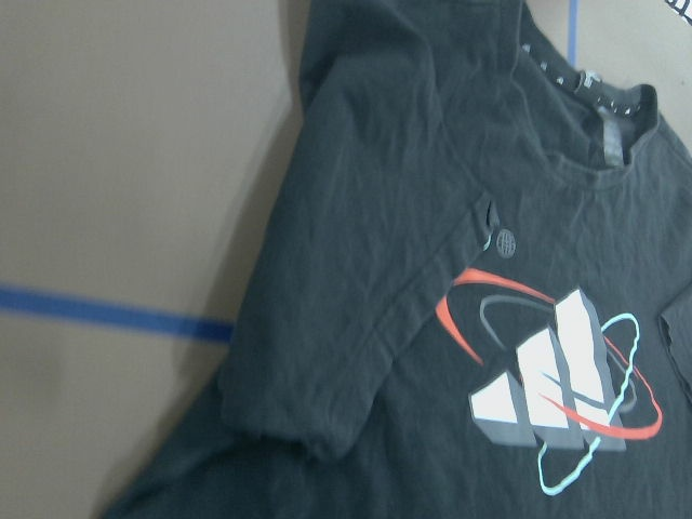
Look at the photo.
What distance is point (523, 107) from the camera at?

35 cm

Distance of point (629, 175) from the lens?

42 cm

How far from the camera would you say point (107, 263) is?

20 cm

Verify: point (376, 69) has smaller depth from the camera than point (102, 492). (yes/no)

no

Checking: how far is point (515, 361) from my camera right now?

32 cm

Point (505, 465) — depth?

30 cm

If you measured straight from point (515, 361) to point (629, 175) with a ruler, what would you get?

21 cm

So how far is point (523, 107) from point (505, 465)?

24 cm

